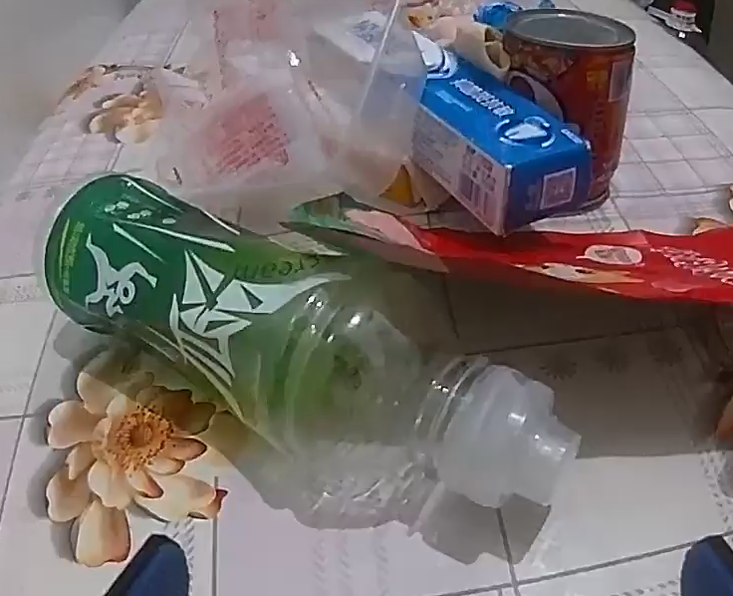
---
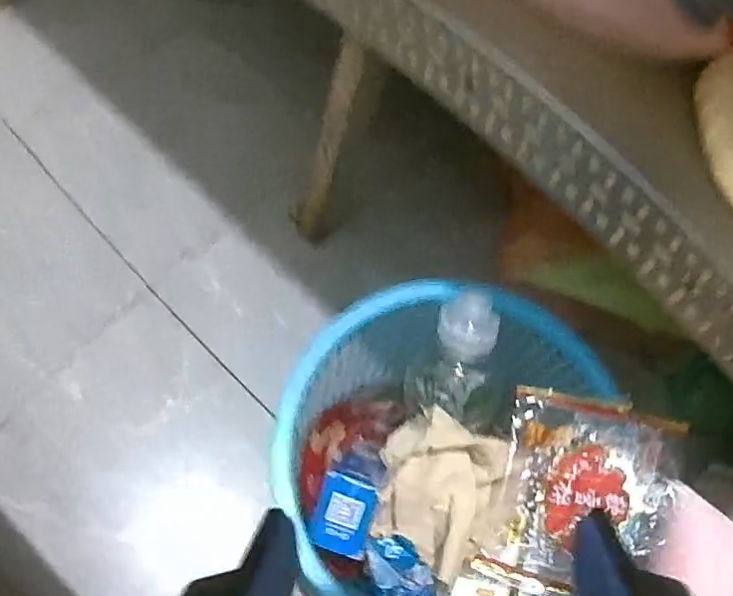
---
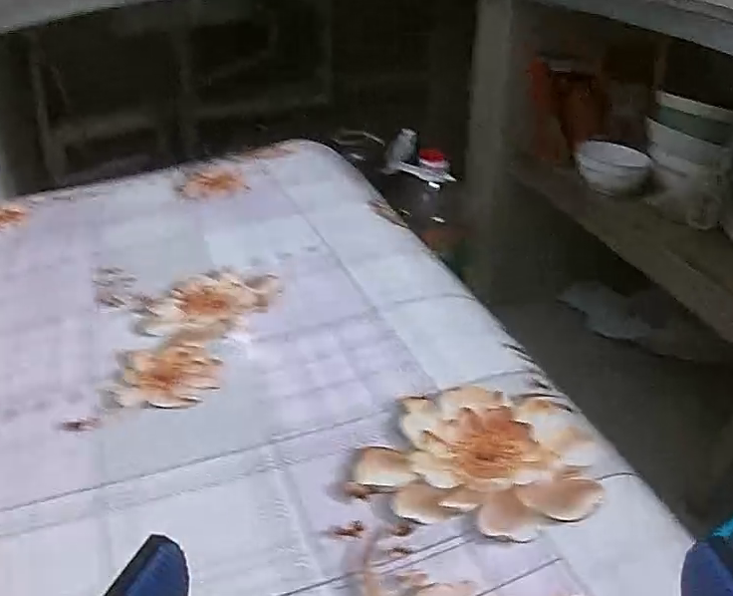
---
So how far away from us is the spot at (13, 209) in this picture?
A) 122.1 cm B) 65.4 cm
B) 65.4 cm
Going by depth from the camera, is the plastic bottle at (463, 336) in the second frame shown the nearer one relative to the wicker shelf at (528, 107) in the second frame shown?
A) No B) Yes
A) No
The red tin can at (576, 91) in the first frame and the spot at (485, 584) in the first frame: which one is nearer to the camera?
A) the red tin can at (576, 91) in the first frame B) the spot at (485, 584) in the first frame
B) the spot at (485, 584) in the first frame
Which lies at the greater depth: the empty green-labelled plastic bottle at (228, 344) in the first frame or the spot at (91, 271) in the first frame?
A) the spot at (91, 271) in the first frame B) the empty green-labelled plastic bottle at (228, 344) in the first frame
A) the spot at (91, 271) in the first frame
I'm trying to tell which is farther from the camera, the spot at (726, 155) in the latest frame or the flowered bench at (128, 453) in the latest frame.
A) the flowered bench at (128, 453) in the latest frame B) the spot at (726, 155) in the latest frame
B) the spot at (726, 155) in the latest frame
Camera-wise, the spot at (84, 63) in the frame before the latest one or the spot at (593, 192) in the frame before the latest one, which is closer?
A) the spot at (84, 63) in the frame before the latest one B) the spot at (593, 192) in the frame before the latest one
B) the spot at (593, 192) in the frame before the latest one
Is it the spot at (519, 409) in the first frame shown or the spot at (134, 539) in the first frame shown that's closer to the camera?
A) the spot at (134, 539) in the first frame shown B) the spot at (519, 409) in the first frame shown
B) the spot at (519, 409) in the first frame shown
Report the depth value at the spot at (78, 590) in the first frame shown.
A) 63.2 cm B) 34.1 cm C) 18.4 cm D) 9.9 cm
C) 18.4 cm
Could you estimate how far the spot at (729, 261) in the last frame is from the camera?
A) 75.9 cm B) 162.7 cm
A) 75.9 cm
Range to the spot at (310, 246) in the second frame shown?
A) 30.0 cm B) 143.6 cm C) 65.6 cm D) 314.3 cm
C) 65.6 cm
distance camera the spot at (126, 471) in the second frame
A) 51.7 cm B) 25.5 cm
A) 51.7 cm
